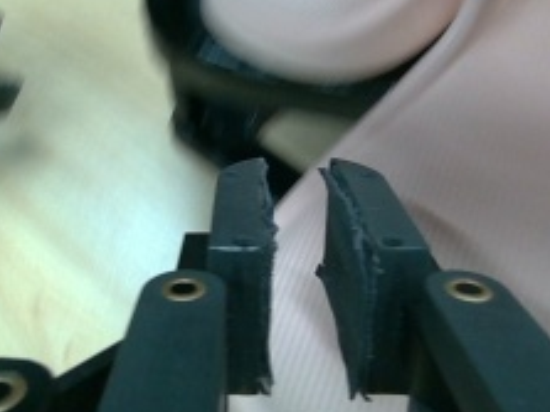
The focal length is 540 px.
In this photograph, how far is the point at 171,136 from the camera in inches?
12.23

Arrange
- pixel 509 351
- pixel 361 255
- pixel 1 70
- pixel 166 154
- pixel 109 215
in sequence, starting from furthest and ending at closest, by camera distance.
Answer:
pixel 1 70 → pixel 166 154 → pixel 109 215 → pixel 361 255 → pixel 509 351

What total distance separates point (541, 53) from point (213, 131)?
0.169 m

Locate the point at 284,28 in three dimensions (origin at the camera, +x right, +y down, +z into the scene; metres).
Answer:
(0.003, -0.054, 0.161)

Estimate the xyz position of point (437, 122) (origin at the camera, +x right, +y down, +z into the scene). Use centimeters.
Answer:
(5.4, -2.8, 18.0)

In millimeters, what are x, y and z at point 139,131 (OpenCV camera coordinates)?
(-81, -44, 313)

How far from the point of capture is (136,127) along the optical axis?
315 millimetres

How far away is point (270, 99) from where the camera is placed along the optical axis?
0.620 ft

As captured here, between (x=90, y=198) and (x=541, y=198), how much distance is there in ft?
0.714

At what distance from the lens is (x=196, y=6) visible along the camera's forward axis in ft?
0.694

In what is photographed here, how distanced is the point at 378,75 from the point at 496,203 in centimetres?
5.6

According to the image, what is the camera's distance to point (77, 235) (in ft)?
0.905

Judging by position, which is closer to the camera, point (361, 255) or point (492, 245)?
point (361, 255)

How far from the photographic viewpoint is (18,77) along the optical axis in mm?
340

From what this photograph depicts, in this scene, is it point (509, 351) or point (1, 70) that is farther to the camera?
point (1, 70)

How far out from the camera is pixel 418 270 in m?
0.079

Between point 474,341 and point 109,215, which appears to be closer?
point 474,341

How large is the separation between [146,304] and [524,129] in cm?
14.9

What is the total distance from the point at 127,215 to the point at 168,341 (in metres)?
0.230

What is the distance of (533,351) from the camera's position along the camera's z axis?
0.062 metres

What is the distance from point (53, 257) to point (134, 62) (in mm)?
144

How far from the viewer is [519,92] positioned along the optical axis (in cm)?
17.6

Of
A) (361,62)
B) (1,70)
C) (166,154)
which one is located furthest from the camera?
(1,70)
